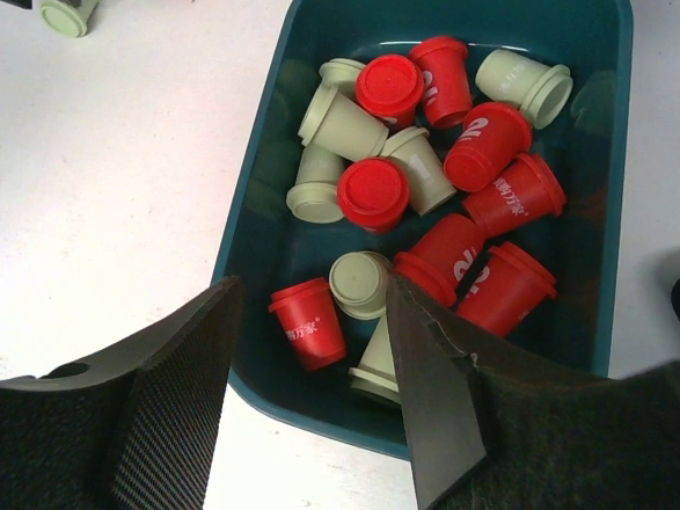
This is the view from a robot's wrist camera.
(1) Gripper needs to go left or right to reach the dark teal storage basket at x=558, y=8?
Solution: Horizontally, the dark teal storage basket is offset from the gripper to the right.
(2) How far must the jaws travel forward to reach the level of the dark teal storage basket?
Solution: The forward offset of the dark teal storage basket from the gripper's fingertips along the gripper's pointing direction is 162 millimeters.
